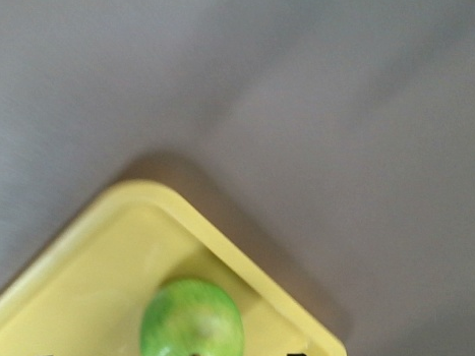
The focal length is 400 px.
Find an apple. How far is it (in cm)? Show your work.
Location: (192, 336)
Endpoints: (139, 336), (243, 336)
Span in the image = 243 - 139 = 104 px
Real span ≈ 7.7 cm
Depth = focal length * real span / span in the image = 400 * 7.7 / 104 = 29.6 cm
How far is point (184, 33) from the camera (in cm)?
23.8
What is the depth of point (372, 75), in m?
0.256
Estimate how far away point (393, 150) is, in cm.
28.2
